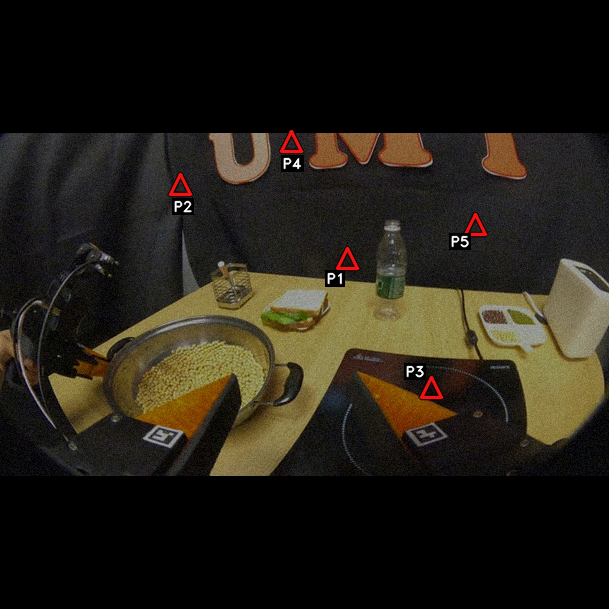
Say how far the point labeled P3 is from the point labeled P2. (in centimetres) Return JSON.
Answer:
{"result_cm": 101.4}
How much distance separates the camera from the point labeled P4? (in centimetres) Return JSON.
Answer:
{"result_cm": 54.8}
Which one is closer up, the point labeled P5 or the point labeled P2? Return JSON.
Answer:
{"result": "point labeled P5"}
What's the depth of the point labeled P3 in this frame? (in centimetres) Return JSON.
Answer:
{"result_cm": 24.7}
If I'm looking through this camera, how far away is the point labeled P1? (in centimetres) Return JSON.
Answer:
{"result_cm": 73.2}
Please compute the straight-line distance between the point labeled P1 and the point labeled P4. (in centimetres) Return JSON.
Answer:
{"result_cm": 47.4}
